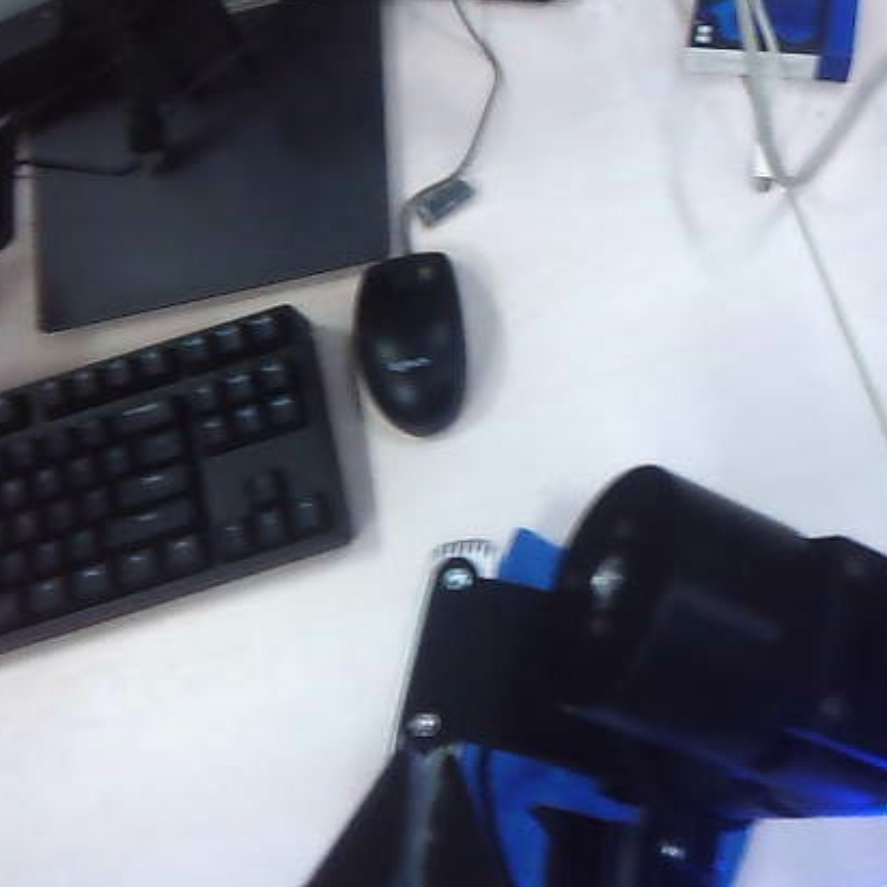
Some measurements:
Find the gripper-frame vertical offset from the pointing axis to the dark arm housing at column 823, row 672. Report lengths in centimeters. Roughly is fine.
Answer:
Shift 7 centimeters down.
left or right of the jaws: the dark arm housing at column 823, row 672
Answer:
Right, judging by the image.
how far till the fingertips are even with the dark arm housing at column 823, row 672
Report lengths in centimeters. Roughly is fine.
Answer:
Roughly 8 centimeters ahead of the tips.
